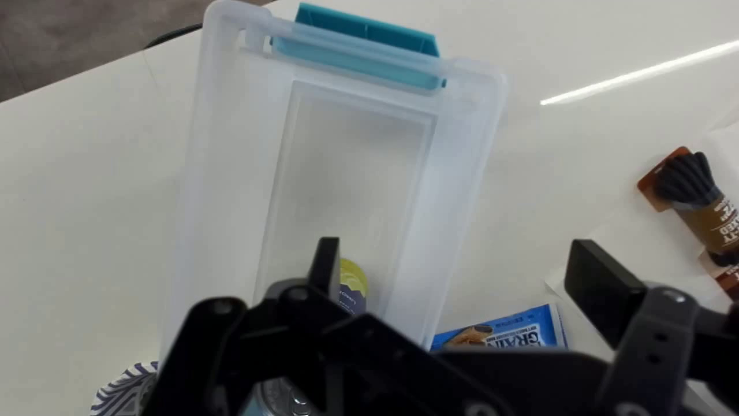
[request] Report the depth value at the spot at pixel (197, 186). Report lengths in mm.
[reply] 243 millimetres
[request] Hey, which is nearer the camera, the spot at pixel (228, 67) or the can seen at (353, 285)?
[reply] the spot at pixel (228, 67)
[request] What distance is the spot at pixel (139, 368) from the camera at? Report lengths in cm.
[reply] 37.4 centimetres
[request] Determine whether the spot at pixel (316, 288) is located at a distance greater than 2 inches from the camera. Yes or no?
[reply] yes
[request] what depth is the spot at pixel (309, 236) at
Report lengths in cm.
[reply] 37.3 centimetres
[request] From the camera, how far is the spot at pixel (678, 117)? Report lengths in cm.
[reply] 33.2 centimetres
